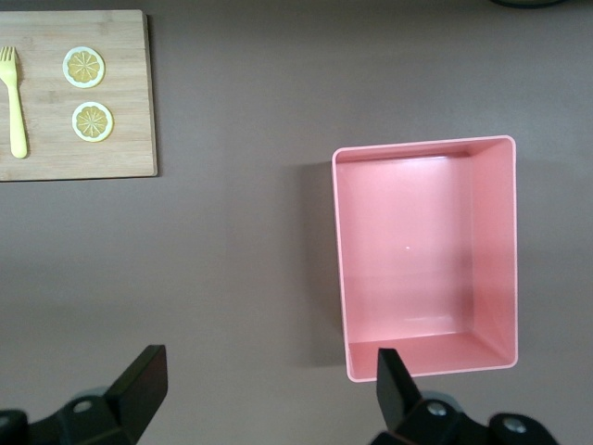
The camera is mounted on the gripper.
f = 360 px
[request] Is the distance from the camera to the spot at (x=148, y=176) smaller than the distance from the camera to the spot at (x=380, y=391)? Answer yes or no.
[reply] no
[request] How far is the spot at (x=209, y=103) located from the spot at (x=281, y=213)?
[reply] About 20.2 centimetres apart.
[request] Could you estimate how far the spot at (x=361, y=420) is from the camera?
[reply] Around 61.0 centimetres.
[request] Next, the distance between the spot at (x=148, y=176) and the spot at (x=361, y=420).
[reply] ~53.7 centimetres
